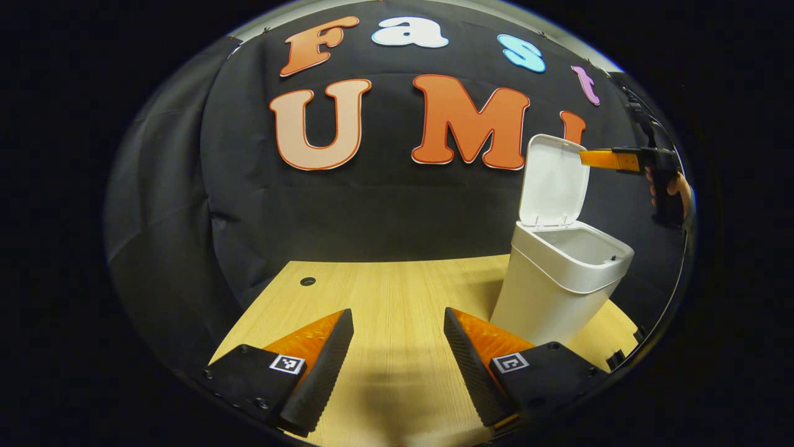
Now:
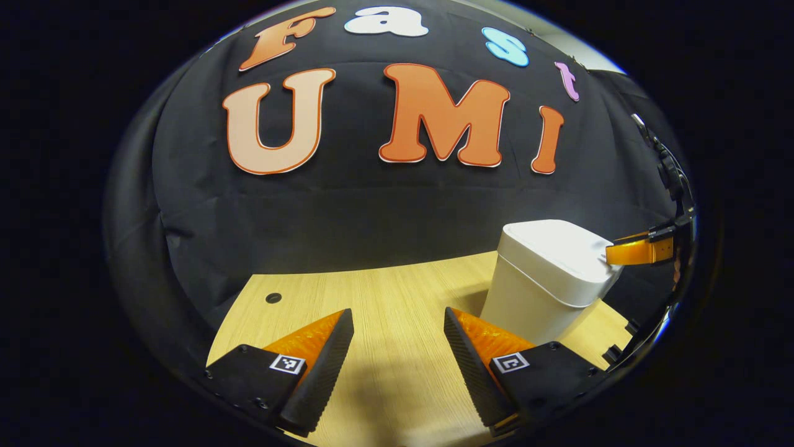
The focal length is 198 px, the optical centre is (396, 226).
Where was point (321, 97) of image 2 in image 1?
[360, 105]
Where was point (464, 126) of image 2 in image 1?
[488, 132]
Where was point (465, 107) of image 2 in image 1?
[488, 114]
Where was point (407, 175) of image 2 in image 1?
[437, 175]
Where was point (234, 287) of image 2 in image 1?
[271, 271]
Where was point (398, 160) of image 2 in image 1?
[429, 162]
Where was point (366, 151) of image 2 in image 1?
[400, 153]
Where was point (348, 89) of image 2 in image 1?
[383, 97]
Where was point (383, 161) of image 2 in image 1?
[415, 162]
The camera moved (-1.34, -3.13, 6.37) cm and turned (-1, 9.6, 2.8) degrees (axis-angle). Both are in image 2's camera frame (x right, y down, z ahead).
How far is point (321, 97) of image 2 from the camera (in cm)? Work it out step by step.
In image 1: (360, 105)
Lens distortion: too large to triangulate
Estimated depth ~ 35.9 cm
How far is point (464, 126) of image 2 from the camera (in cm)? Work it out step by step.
In image 1: (488, 132)
Lens distortion: too large to triangulate
Estimated depth ~ 47.6 cm
